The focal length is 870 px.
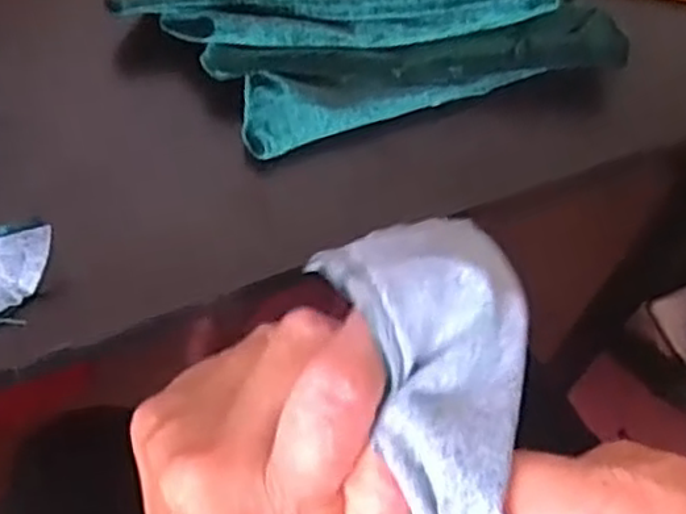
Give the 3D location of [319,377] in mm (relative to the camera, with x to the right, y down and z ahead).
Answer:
(-6, 31, 222)

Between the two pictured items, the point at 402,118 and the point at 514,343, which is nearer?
the point at 514,343

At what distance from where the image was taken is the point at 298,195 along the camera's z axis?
354 mm

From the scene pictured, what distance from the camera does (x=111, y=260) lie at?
0.334 metres

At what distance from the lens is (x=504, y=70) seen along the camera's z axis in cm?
37.4

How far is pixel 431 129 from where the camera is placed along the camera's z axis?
37.0 cm

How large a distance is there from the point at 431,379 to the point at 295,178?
14.7cm

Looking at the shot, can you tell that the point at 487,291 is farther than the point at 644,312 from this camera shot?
No

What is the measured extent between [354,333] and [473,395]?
0.035m

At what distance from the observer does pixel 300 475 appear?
0.220 metres

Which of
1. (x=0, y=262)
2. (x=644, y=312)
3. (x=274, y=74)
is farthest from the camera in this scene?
(x=644, y=312)

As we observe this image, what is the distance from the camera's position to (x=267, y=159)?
0.350 metres

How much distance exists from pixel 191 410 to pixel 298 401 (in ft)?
0.140

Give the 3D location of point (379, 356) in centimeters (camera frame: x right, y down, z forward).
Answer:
(1.0, 2.6, 22.9)

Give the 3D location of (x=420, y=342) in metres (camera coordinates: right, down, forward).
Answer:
(0.021, 0.023, 0.238)

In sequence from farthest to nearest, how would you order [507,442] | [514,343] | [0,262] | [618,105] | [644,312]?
[644,312]
[618,105]
[0,262]
[514,343]
[507,442]

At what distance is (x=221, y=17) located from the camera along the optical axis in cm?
35.6

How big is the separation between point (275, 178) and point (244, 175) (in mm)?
13

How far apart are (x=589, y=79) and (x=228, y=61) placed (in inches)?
6.49

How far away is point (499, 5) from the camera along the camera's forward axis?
0.372 metres

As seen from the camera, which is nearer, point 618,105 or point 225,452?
point 225,452

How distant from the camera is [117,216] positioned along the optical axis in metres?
0.344

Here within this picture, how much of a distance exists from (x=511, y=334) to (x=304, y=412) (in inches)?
2.42
